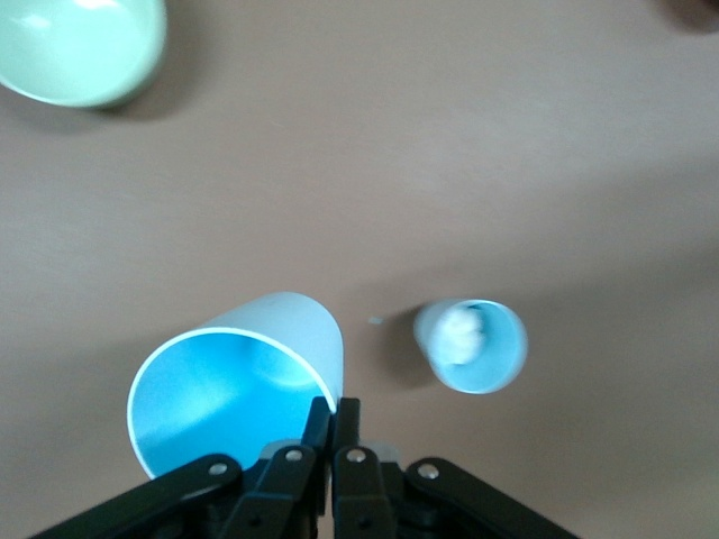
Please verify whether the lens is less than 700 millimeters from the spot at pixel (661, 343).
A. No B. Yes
B. Yes

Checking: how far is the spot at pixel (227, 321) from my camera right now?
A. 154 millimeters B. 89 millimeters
A. 154 millimeters

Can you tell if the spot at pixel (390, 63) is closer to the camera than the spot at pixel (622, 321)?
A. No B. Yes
B. Yes

